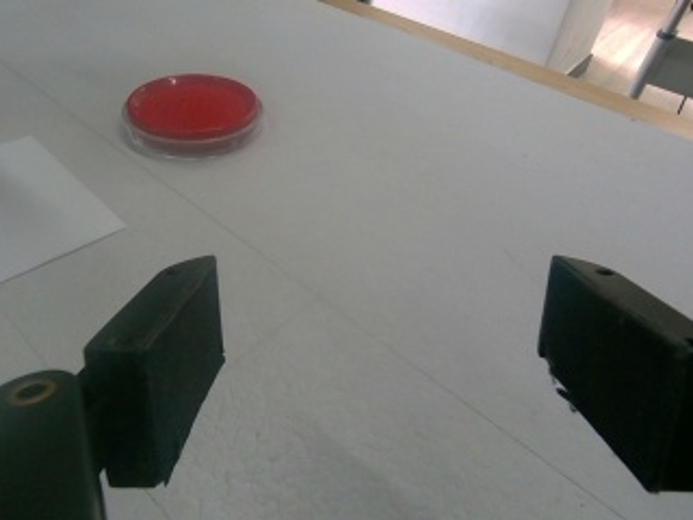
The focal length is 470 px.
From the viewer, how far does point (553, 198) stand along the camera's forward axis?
0.267 meters

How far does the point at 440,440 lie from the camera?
15.7 cm

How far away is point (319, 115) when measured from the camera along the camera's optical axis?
1.015ft

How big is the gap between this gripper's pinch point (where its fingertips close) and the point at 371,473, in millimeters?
69

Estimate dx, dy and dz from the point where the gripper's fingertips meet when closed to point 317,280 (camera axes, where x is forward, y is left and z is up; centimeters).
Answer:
(9.1, 2.0, -0.2)

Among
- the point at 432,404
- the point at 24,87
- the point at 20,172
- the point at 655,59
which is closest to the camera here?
the point at 432,404

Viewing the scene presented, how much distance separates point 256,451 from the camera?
5.82 inches

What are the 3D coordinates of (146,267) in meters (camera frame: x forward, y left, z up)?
(0.198, 0.085, -0.003)

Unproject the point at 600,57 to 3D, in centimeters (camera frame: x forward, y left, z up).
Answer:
(226.5, -122.3, 97.5)

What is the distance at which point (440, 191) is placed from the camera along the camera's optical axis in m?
0.260

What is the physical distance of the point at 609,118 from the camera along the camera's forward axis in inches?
13.58

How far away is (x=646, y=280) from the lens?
0.224m

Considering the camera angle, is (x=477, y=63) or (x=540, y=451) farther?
(x=477, y=63)

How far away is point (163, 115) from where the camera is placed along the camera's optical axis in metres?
0.266

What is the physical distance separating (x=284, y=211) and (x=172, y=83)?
5.02 inches

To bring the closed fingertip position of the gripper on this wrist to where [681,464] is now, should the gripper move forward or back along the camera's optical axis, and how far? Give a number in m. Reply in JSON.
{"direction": "back", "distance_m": 0.047}

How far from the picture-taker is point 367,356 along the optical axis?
178mm

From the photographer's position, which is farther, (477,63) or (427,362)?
(477,63)

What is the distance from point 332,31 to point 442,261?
0.958 ft

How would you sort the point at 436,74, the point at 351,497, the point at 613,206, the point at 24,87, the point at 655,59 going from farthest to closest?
the point at 655,59
the point at 436,74
the point at 24,87
the point at 613,206
the point at 351,497

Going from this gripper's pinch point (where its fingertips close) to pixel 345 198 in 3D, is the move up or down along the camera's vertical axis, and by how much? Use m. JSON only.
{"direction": "up", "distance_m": 0.039}

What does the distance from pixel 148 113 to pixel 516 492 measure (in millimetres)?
256

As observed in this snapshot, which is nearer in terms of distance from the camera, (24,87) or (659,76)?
(24,87)

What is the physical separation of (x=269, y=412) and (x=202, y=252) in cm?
8.4

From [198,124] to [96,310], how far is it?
126 millimetres

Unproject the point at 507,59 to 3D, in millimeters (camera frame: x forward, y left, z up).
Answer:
(463, -158, 197)

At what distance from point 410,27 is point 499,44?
4.263ft
